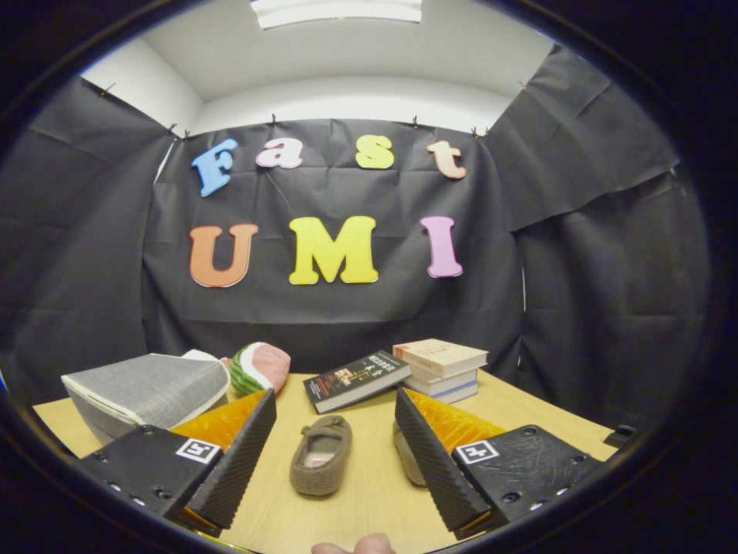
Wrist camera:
**Question:** Tell me the distance from the viewpoint to the dark book at (x=357, y=379). Reply in plain English.
**Answer:** It's about 560 millimeters away.

**Question:** Given the point at (x=370, y=174) and the watermelon toy at (x=260, y=367), return the one farther from the camera. Reply in plain English.
**Answer:** The point at (x=370, y=174) is further.

**Question:** distance camera the point at (x=437, y=348)
Reply in plain English.
**Answer:** 657 millimeters or so.

**Question:** In this picture, how far from the camera is the point at (x=405, y=142)? Reply in plain English.
**Answer:** 1099 millimeters.

**Question:** distance camera the point at (x=305, y=145)
Reply in plain English.
**Answer:** The depth is 1039 millimeters.

**Question:** Depth estimate for the point at (x=247, y=148), please. Reply in plain English.
**Answer:** 1006 millimeters, roughly.

**Question:** How far does the point at (x=453, y=255) lie from the point of view of this shot? Reply in plain English.
**Answer:** Maybe 1027 millimeters.

